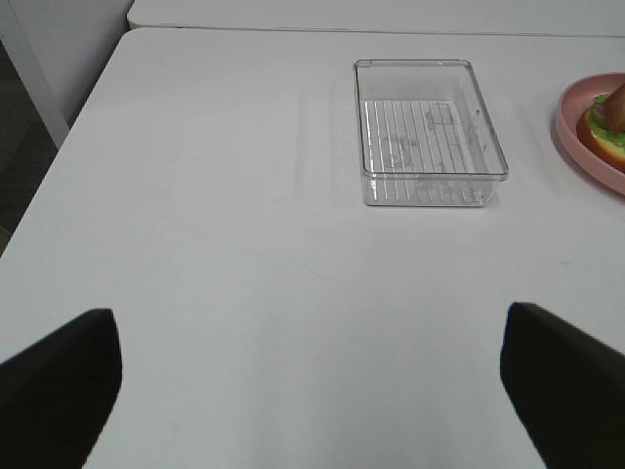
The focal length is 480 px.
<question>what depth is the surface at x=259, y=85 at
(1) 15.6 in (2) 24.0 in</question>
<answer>(2)</answer>
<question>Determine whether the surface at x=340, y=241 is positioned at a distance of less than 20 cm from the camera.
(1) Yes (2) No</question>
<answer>(2)</answer>
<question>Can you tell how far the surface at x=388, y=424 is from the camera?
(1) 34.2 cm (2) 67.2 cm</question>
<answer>(1)</answer>
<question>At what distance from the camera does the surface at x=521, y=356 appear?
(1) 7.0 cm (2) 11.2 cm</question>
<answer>(2)</answer>
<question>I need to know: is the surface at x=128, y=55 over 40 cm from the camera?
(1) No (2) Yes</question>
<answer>(2)</answer>
